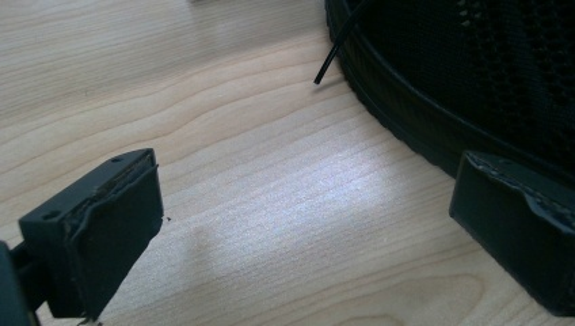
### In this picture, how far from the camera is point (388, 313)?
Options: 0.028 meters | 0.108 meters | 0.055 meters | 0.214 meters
0.108 meters

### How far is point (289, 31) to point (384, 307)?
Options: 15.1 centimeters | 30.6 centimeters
15.1 centimeters

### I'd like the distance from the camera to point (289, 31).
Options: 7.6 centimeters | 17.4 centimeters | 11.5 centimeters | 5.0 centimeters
17.4 centimeters

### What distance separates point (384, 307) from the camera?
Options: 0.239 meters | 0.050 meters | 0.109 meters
0.109 meters

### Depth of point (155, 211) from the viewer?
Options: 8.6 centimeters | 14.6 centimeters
8.6 centimeters

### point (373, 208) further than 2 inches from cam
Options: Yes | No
Yes

